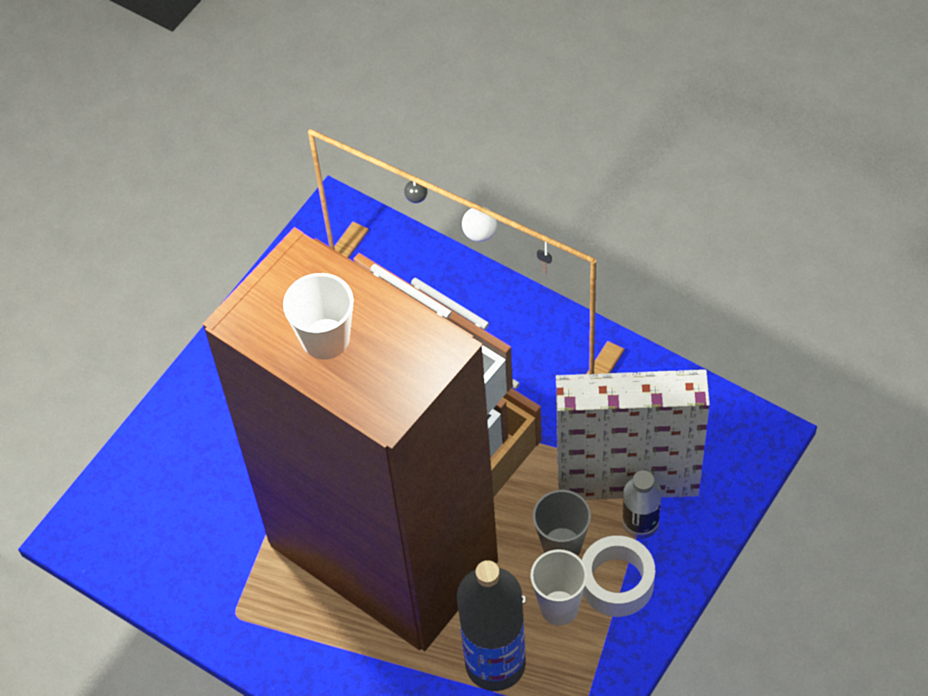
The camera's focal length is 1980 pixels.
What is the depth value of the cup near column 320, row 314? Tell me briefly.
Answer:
The depth is 2.43 m.
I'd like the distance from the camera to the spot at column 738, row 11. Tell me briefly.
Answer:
Close to 4.49 m.
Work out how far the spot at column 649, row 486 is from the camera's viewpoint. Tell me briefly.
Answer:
Somewhere near 2.84 m.
